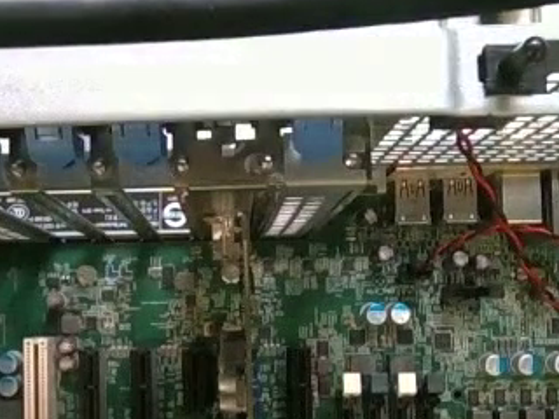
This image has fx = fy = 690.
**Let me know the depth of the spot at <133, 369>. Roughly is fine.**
26 centimeters

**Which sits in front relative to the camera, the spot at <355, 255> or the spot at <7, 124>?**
the spot at <7, 124>

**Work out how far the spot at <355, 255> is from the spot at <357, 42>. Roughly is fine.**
16 centimeters

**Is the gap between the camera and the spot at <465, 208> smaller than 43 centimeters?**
yes

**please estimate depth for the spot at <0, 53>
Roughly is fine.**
13 centimeters

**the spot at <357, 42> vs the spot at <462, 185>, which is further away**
the spot at <462, 185>

